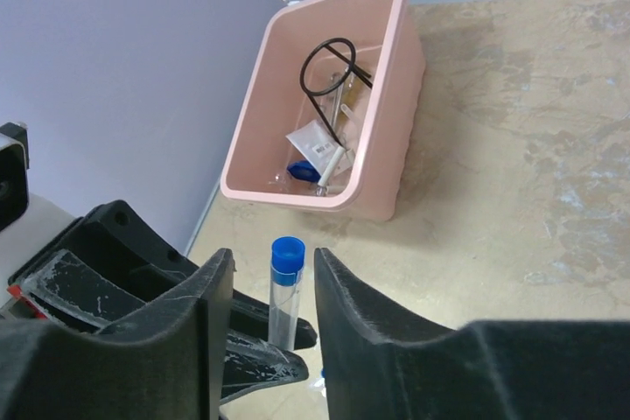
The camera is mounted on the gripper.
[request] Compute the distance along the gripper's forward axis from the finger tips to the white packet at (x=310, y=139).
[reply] 36.2 centimetres
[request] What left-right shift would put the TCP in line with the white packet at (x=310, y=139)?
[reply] 5.0 centimetres right
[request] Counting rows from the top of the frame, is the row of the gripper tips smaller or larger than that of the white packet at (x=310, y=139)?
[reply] larger
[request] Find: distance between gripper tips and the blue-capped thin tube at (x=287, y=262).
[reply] 1.4 centimetres
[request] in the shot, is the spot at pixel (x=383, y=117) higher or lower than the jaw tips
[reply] higher
